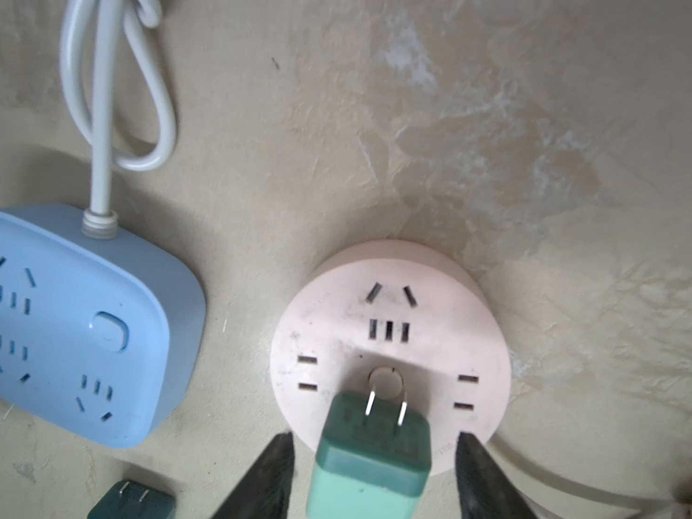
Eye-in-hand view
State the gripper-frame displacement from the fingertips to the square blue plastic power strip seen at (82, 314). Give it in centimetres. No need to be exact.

left 13, up 1 and forward 5

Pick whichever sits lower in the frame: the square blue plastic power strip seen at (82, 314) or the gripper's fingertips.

the gripper's fingertips

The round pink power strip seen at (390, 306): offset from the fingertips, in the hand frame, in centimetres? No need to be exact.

right 1, up 2 and forward 4

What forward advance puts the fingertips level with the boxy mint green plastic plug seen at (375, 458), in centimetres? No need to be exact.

1

